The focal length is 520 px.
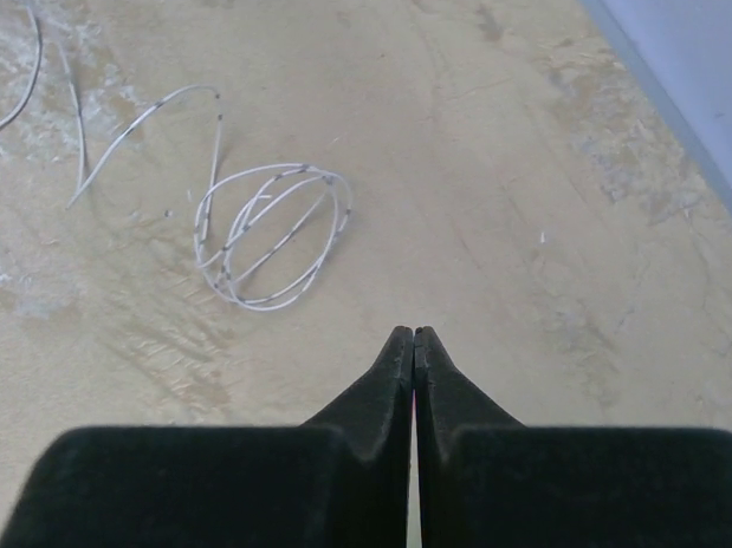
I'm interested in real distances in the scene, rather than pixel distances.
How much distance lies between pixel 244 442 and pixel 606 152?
364 mm

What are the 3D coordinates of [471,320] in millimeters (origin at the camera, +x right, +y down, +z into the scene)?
(63, 28, 302)

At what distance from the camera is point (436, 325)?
29.4 centimetres

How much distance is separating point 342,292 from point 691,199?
0.929 ft

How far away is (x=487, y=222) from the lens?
1.008 feet

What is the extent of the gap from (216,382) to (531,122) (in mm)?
240

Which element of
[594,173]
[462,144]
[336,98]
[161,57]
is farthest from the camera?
[594,173]

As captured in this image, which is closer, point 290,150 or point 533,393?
point 290,150

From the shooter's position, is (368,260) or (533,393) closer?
(368,260)

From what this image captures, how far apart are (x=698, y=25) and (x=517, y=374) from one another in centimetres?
27.0

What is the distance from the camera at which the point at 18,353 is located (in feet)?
0.755

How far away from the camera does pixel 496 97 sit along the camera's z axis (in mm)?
311

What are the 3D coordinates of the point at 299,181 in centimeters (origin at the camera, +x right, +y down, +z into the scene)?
(-3.3, -4.8, 27.1)

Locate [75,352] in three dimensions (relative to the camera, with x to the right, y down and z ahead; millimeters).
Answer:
(-126, 35, 236)

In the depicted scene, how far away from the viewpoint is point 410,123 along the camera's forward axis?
29.2cm

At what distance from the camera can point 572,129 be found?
1.084 feet

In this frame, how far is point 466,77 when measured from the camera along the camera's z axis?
30.5cm

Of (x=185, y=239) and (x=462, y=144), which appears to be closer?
(x=185, y=239)

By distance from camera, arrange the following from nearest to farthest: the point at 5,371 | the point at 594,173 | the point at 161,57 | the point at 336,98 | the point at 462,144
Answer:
1. the point at 5,371
2. the point at 161,57
3. the point at 336,98
4. the point at 462,144
5. the point at 594,173

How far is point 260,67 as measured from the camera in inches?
10.46

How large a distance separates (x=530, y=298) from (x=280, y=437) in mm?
302

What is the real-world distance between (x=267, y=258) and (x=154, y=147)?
7.2 centimetres

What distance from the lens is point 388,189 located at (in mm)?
287
